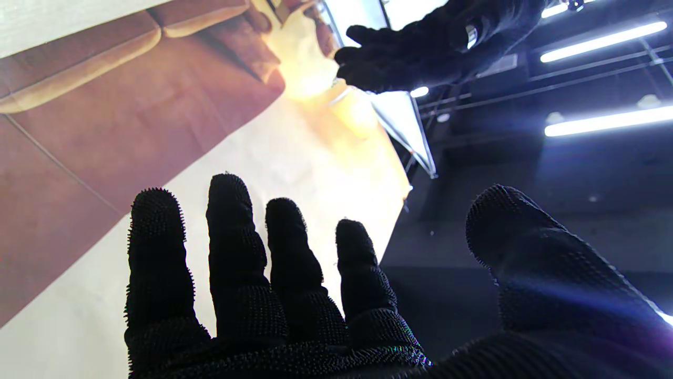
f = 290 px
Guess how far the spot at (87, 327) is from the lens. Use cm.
58.8 centimetres
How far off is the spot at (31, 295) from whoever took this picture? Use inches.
21.1 inches
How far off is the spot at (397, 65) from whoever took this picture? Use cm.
28.3 centimetres
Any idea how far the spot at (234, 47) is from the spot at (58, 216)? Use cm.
60.5 centimetres
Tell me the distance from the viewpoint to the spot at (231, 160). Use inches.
32.4 inches
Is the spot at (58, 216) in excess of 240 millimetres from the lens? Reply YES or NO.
YES
